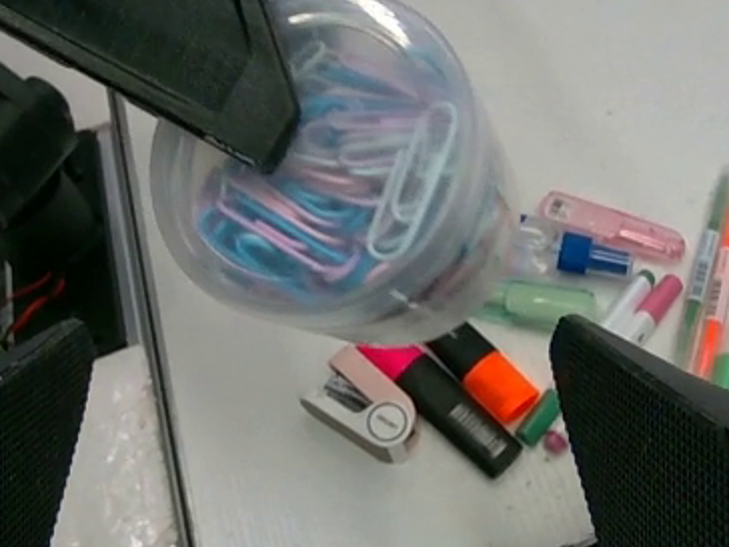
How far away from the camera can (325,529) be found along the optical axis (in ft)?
1.362

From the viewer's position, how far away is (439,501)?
0.414 meters

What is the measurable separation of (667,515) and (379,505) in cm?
32.4

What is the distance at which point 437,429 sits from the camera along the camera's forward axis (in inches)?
16.85

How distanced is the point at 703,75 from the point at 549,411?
26.7 cm

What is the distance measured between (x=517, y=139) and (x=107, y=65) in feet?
1.390

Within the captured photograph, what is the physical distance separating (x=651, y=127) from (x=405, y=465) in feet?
0.893

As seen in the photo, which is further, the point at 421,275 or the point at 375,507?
the point at 375,507

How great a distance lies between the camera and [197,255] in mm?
139

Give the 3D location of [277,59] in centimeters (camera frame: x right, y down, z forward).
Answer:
(-1.5, -3.6, 12.9)

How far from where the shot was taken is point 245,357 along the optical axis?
0.475 metres

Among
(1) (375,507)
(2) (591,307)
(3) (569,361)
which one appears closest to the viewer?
(3) (569,361)

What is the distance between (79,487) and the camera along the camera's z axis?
17.38 inches

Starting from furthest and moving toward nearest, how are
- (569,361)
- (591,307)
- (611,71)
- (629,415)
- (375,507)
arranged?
(611,71) → (591,307) → (375,507) → (569,361) → (629,415)

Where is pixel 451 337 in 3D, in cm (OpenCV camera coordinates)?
(4.8, 3.5, 44.5)

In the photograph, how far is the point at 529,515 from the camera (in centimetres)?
40.3

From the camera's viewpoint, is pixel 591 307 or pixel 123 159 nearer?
pixel 591 307

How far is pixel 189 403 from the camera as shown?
1.525 feet

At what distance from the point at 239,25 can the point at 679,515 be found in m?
0.100

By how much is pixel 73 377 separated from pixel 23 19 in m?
0.066

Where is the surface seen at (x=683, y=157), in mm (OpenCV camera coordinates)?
(200, -73, 499)

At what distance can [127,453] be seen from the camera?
448mm
